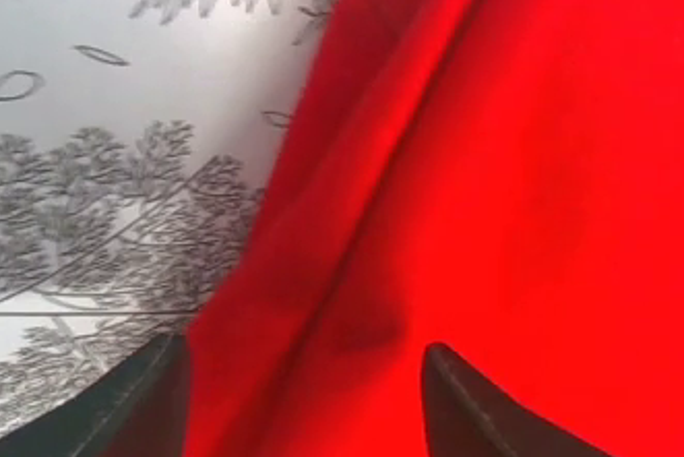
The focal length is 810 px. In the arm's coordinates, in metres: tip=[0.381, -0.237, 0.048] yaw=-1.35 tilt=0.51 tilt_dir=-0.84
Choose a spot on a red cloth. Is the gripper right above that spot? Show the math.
Red cloth: at (637, 139)
Spot straight below the gripper: (277, 327)
Error right in the image ≈ 0.081 m
Error up in the image ≈ 0.023 m
Image right, in the arm's axes = (cos(yaw), sin(yaw)) = (cos(-1.35), sin(-1.35)) = (0.219, -0.976)
Image up, in the arm's axes = (-sin(yaw), cos(yaw)) = (0.976, 0.219)
Move = error right × image right + error up × image up = 0.081 × (0.219, -0.976) + 0.023 × (0.976, 0.219) = (0.040, -0.074) m
Goal = tip + move = (0.381, -0.237) + (0.040, -0.074) = (0.421, -0.311) m
Length of the move = √(0.040² + (-0.074)²) = 0.084 m
Lined up (within 0.02 m)? 0.084 ≥ 0.02, so no
